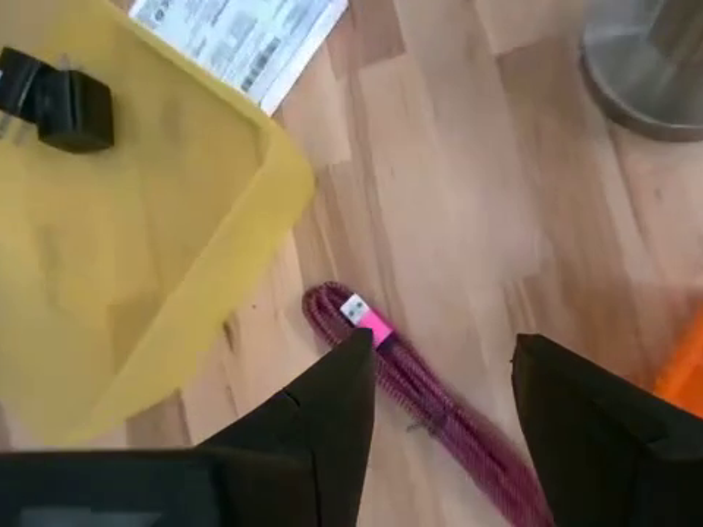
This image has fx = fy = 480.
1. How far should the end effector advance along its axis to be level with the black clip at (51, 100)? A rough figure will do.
Approx. 20 cm
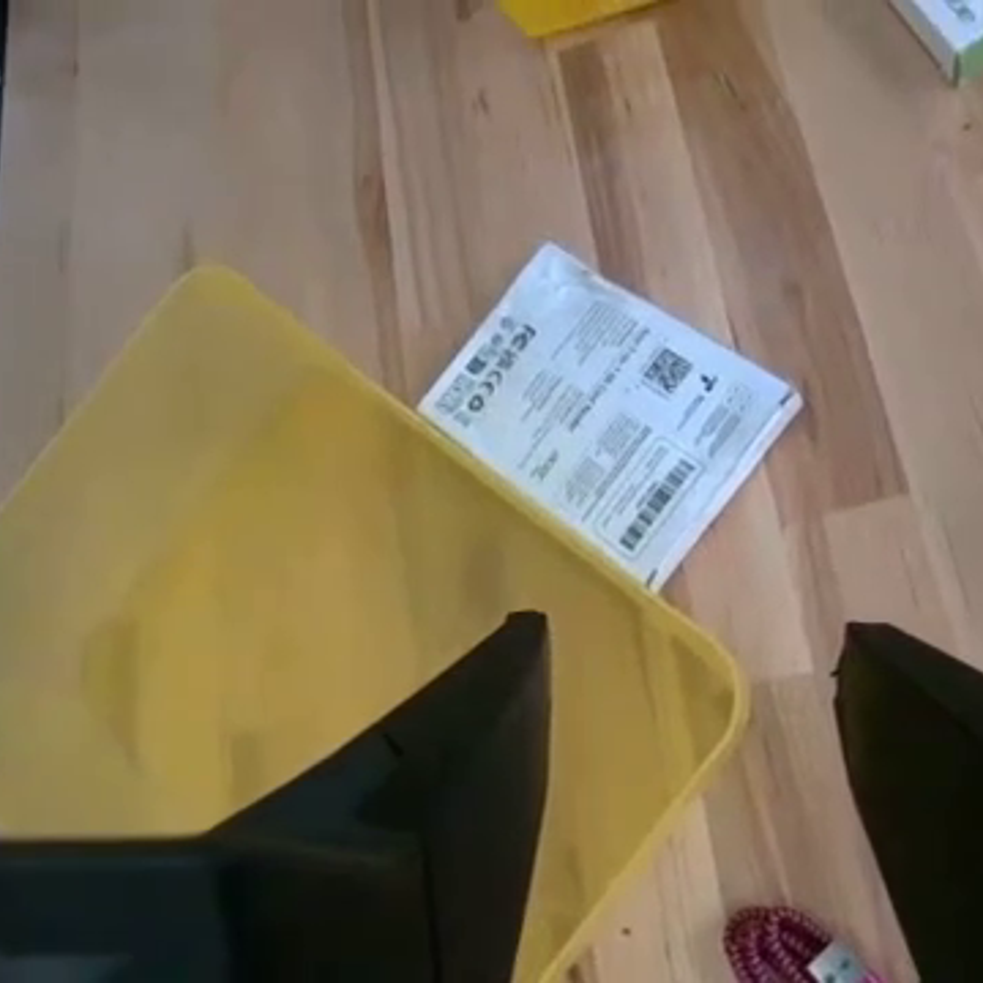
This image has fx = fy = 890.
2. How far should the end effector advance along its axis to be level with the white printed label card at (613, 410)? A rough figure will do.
Approx. 21 cm
